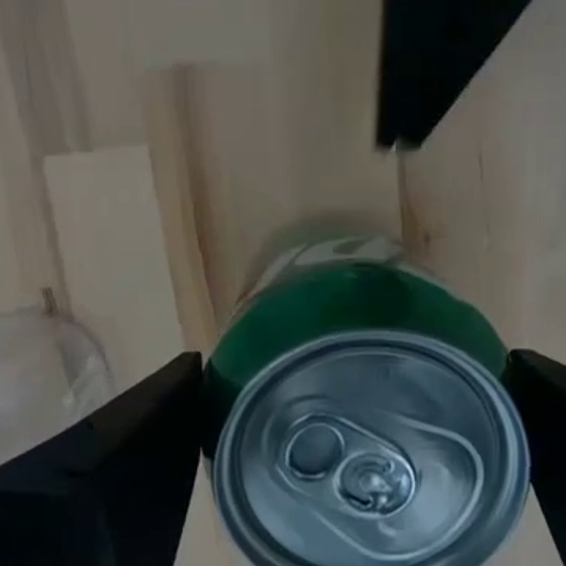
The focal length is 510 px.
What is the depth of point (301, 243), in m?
0.20
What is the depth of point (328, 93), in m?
0.18
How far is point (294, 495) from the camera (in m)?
0.09
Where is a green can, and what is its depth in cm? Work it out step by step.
Pixel: (366, 451)
Opposite edges: (207, 401), (510, 401)
Span in pixels = 510 - 207 = 303 px
True span ≈ 5.2 cm
Depth = focal length · true span / span in pixels = 510 · 5.2 / 303 = 8.8 cm
